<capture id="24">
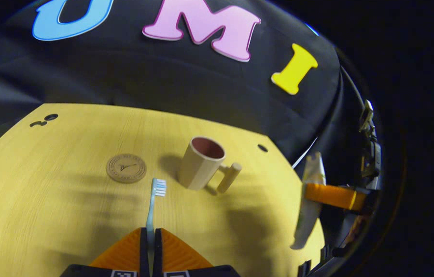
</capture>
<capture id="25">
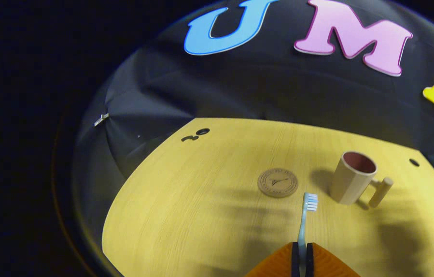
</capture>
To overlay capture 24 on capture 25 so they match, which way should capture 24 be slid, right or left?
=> Right
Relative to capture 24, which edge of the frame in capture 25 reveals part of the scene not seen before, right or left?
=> Left
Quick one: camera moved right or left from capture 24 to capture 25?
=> Left
